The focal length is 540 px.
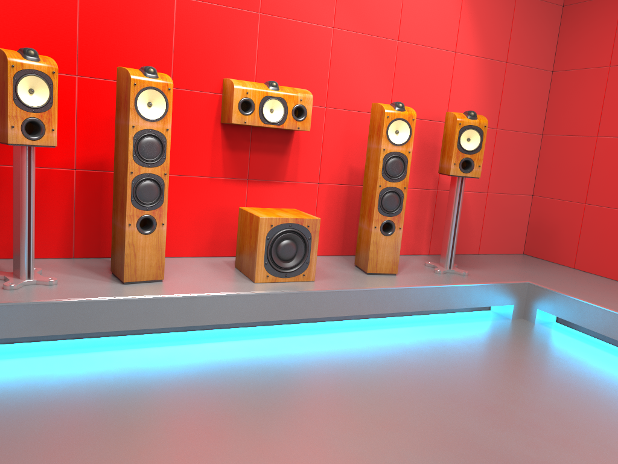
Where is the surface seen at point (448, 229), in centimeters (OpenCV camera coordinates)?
(93, -1, 356)

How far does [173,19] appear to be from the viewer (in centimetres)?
301

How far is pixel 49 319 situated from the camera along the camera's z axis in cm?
229

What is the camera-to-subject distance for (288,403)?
2108 mm

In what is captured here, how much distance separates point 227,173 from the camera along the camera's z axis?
10.9ft

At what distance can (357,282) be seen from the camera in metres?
3.08

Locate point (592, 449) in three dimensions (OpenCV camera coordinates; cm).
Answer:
(105, 80, 197)

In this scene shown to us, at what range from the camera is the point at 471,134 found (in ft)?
11.1

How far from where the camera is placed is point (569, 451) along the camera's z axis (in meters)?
1.95

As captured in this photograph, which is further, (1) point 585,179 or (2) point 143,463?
(1) point 585,179

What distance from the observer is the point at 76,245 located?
3019mm

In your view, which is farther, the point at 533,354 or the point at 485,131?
the point at 485,131

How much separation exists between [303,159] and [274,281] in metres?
0.97

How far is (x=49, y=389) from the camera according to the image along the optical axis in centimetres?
204

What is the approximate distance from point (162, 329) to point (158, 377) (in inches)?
20.3

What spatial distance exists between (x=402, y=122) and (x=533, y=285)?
1374 mm

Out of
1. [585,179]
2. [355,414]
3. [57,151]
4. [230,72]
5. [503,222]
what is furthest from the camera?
[503,222]

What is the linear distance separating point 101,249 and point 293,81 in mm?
1547

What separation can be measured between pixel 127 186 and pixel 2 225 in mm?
849

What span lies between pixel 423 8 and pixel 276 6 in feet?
3.60

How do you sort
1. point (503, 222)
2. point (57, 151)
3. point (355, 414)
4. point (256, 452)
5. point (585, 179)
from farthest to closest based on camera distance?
point (503, 222) > point (585, 179) > point (57, 151) > point (355, 414) > point (256, 452)

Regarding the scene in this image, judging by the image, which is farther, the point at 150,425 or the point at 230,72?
the point at 230,72

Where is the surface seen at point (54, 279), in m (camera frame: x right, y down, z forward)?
(-1.20, 0.22, 2.52)
